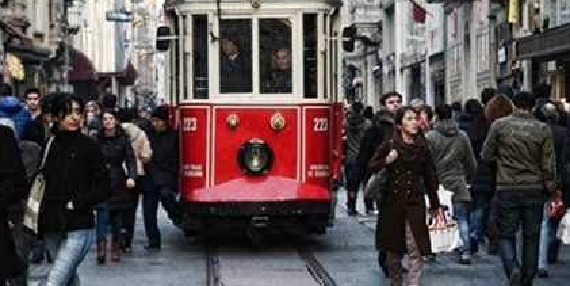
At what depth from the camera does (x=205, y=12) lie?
70.3 feet

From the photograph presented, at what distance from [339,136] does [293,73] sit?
108 centimetres

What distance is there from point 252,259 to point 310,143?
1538 mm

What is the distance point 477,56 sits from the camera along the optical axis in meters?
52.0

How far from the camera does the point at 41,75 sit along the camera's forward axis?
6360 centimetres

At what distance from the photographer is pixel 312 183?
2130cm

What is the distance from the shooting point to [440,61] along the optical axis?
60.1 m

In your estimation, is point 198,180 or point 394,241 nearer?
point 394,241

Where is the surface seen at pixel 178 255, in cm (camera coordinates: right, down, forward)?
(-125, 132, 2140)

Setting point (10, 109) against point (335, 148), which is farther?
point (335, 148)

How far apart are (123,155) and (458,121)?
4267 mm

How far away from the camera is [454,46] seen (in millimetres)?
57027

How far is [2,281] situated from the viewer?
1109cm

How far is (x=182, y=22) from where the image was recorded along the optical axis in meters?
21.6

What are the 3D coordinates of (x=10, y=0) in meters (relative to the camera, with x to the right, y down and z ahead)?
(-7.65, -3.95, 50.73)

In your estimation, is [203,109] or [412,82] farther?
[412,82]

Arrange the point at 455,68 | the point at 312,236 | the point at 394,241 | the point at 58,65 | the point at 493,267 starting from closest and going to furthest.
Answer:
the point at 394,241 → the point at 493,267 → the point at 312,236 → the point at 455,68 → the point at 58,65

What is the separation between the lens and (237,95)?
21.3 meters

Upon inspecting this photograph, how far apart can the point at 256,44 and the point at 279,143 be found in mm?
1196

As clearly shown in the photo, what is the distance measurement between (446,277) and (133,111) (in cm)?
642

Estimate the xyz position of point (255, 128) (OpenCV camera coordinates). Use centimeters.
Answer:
(-35, -17, 2122)

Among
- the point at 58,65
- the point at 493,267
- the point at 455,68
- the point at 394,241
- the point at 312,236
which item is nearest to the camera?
the point at 394,241

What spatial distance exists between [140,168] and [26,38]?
3187cm
